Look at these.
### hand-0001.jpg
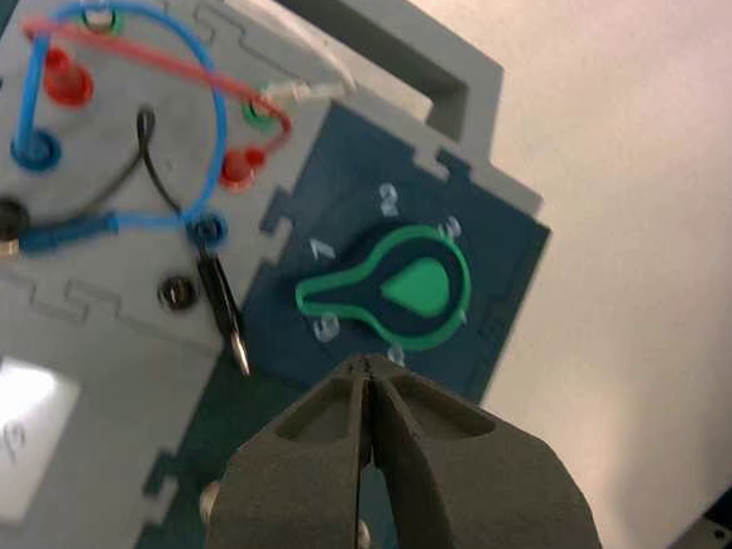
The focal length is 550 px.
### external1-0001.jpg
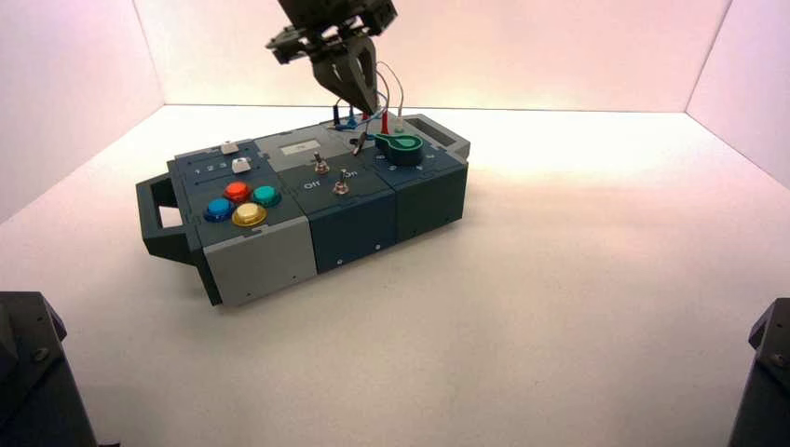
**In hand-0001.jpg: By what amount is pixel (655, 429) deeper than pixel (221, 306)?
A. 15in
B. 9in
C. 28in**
B.

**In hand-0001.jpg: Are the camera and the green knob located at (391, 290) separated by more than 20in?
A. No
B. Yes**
A.

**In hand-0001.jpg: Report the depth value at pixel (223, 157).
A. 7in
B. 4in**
A.

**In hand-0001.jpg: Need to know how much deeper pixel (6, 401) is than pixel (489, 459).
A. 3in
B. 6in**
A.

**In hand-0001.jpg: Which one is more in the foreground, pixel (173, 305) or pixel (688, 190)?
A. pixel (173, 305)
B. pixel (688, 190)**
A.

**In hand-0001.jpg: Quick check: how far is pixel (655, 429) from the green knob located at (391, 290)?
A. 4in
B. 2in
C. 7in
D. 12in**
D.

